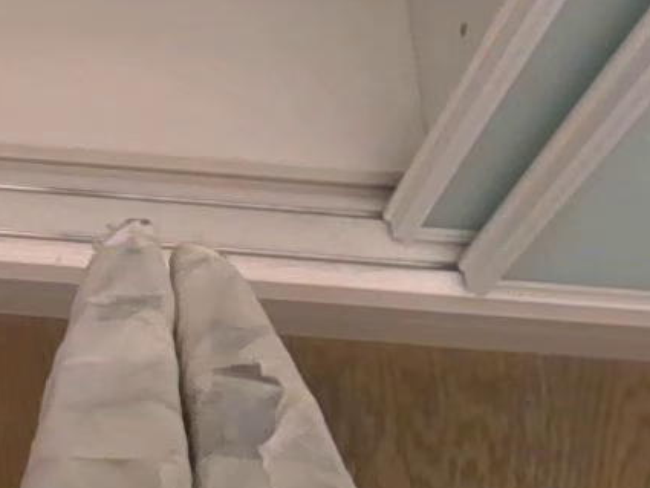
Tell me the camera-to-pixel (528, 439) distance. 85.0 cm
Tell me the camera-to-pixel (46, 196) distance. 75.2 cm
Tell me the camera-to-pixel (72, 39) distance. 82.5 cm
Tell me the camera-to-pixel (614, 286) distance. 82.5 cm
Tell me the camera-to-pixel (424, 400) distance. 83.7 cm
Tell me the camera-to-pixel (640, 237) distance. 75.9 cm
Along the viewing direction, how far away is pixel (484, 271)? 78.3 cm
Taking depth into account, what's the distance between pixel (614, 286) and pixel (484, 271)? 10.8 cm
